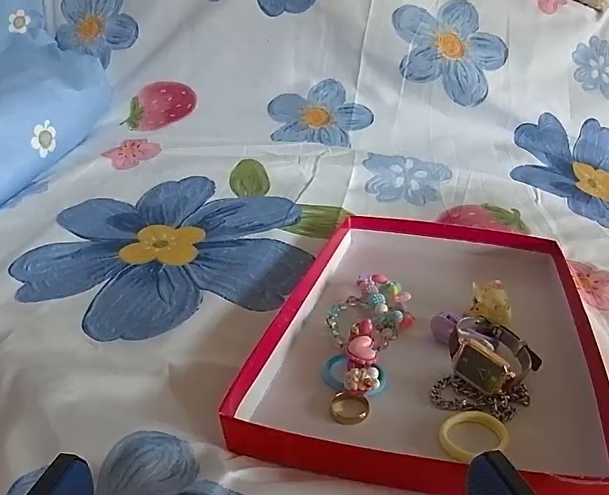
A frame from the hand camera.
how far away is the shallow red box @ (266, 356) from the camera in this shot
The depth is 27.0 cm.
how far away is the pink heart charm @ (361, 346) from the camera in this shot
The depth is 27.7 cm.
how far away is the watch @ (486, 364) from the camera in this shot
The depth is 24.4 cm.
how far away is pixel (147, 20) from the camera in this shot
The depth is 63.4 cm.
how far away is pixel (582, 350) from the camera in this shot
The depth is 26.5 cm.
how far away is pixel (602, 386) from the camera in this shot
The depth is 21.9 cm.
